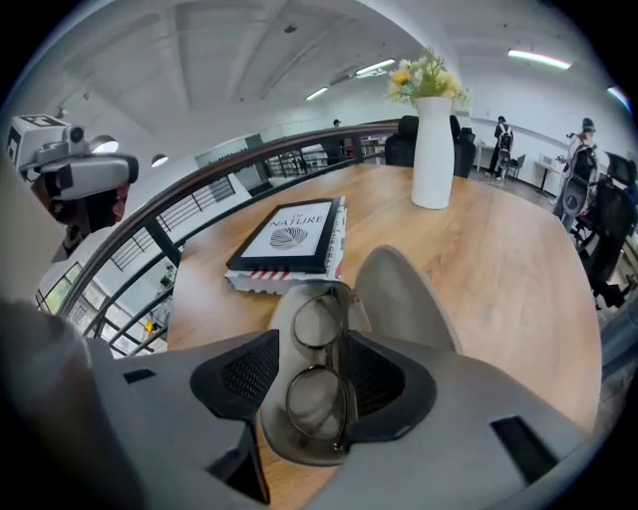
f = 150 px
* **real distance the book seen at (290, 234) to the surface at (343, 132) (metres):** 0.95
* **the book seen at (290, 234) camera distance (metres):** 0.24
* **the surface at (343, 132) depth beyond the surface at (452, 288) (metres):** 0.64
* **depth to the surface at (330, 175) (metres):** 0.72
